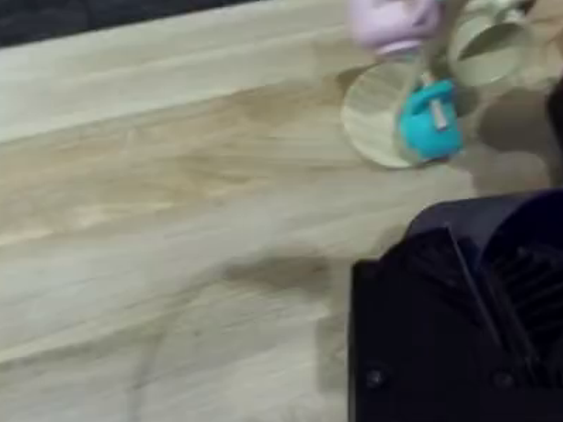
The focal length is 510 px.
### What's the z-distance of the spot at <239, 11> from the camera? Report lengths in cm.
Close to 49.2 cm.

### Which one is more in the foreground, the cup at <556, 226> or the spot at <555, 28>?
Closer: the cup at <556, 226>

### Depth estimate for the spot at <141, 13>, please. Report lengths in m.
Its depth is about 1.497 m.

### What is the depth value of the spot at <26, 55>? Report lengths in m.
Roughly 0.491 m from the viewpoint.

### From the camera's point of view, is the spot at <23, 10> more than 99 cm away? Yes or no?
Yes

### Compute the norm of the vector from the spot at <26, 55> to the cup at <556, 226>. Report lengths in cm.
Just about 47.2 cm.

